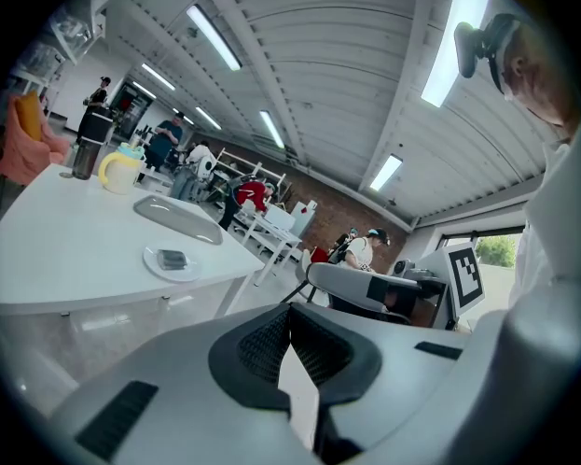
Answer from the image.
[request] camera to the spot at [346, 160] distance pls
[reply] 2.92m.
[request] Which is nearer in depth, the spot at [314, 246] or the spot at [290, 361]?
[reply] The spot at [290, 361].
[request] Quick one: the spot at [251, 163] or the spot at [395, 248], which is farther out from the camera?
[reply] The spot at [251, 163].
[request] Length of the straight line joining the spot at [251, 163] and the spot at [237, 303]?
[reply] 4.17m.
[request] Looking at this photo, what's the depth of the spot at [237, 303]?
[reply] 1.28m.
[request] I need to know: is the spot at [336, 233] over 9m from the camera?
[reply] No.
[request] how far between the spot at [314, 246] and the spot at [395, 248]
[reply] 2.31m.
